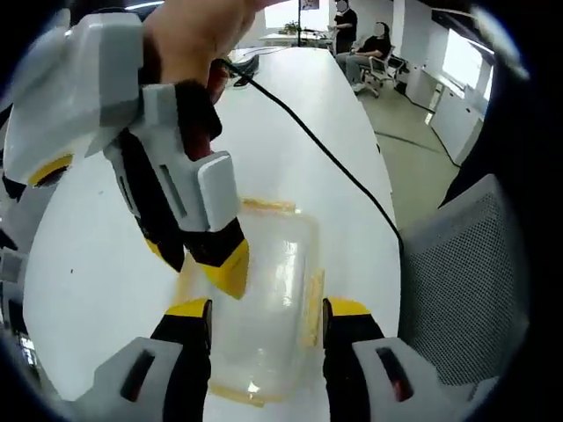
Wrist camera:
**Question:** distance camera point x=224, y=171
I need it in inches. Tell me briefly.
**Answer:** Point x=224, y=171 sits 3.1 in from the camera.

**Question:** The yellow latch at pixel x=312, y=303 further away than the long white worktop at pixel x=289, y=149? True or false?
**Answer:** False.

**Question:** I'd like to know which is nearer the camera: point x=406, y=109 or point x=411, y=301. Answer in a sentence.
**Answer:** Between point x=411, y=301 and point x=406, y=109, the nearer to the camera turns out to be point x=411, y=301.

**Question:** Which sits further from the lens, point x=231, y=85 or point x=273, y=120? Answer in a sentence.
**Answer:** When point x=273, y=120 and point x=231, y=85 are compared by camera distance, the farther is point x=231, y=85.

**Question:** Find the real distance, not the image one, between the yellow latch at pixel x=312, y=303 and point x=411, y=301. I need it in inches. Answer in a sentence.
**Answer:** Measured point to point, the yellow latch at pixel x=312, y=303 and point x=411, y=301 are 5.9 in apart.

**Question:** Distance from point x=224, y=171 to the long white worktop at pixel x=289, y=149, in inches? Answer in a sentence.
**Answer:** The vector from the long white worktop at pixel x=289, y=149 to point x=224, y=171 has a length of 10.7 in.

